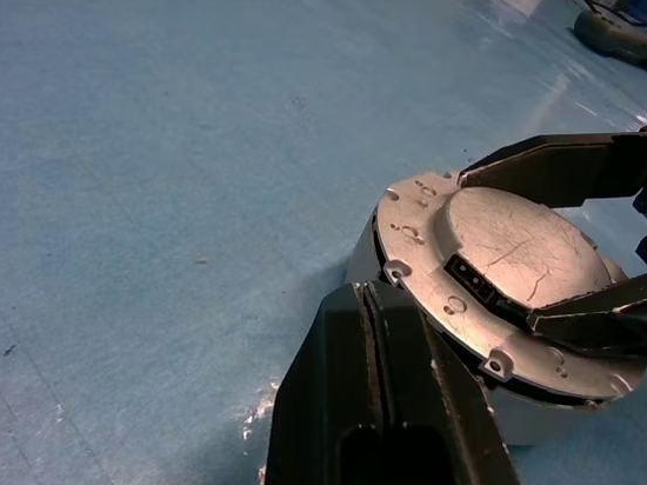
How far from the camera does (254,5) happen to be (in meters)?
0.30

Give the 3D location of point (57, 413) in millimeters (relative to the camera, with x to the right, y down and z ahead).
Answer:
(-66, 42, 113)

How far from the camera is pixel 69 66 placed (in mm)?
202

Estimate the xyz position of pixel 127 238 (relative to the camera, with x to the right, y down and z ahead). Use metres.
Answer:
(-0.066, -0.001, 0.155)

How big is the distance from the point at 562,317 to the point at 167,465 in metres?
0.10

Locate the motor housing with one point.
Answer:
(364, 258)

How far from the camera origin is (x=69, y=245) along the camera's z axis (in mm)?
145

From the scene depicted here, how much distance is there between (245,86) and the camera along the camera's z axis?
23.5 cm

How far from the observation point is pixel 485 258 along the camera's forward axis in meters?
0.13

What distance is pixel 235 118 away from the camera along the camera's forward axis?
0.704ft

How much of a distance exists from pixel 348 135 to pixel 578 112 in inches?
10.11

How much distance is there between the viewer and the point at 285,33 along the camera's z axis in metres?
0.29

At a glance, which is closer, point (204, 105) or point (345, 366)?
point (345, 366)

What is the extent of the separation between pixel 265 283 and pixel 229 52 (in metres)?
0.15

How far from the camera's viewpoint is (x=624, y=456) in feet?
0.54

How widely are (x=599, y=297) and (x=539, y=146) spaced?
0.06 meters

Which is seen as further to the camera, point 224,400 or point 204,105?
point 204,105

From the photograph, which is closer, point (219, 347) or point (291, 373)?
point (291, 373)
